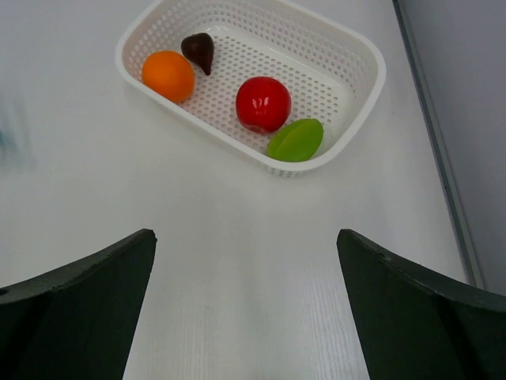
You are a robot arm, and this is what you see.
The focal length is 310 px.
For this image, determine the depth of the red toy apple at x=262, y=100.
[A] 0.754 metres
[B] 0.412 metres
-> [B]
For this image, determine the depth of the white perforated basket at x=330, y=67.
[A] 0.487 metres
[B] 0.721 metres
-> [A]
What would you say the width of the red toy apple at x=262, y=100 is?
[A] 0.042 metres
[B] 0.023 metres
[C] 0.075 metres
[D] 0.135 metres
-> [C]
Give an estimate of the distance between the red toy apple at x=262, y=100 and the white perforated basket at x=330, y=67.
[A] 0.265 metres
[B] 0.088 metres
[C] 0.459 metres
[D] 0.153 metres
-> [D]
